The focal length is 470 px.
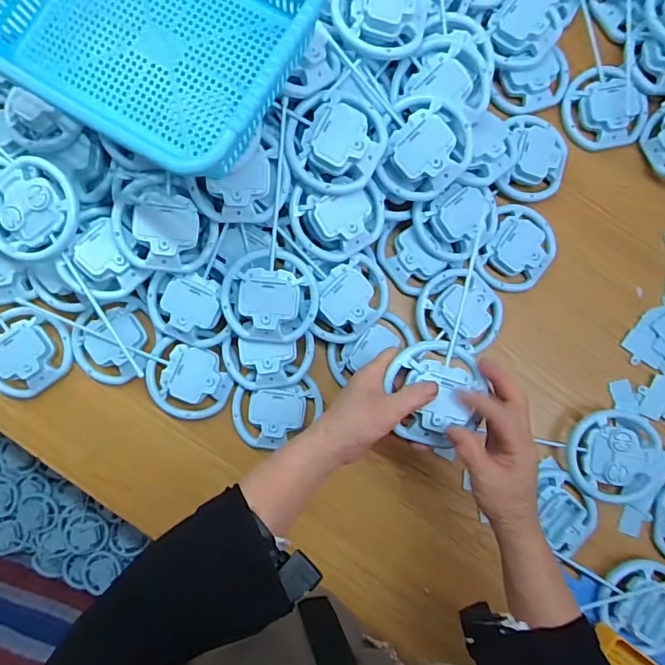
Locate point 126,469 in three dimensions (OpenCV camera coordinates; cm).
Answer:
(-24.5, 16.3, 56.1)

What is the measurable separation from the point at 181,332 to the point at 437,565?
41.3 cm

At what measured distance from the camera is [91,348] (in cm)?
54.8

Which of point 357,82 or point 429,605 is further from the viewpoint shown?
point 429,605

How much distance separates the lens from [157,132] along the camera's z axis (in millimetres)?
440

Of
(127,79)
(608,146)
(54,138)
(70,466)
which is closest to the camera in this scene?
(127,79)

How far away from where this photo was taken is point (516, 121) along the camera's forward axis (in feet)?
1.908

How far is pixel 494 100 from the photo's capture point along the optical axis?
1.954 ft

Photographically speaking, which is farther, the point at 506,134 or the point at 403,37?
the point at 506,134

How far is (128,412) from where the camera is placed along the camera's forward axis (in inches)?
22.28

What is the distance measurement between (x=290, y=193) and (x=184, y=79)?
5.63 inches

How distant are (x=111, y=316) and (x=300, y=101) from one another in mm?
318

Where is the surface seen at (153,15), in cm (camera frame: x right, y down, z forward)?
(-17.2, -30.4, 45.3)

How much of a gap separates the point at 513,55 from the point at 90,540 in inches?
54.11

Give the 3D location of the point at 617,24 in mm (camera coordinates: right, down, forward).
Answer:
(359, -388, 595)

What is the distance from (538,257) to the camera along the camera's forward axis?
1.863 ft

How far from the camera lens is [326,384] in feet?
1.865

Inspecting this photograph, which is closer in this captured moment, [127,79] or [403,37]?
[127,79]

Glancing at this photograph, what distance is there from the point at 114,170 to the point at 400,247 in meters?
0.328

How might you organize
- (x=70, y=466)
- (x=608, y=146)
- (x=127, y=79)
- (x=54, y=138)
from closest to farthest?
(x=127, y=79) → (x=54, y=138) → (x=70, y=466) → (x=608, y=146)

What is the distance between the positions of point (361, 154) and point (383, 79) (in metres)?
0.125

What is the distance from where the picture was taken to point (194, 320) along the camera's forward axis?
0.524m

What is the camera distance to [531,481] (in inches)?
16.61
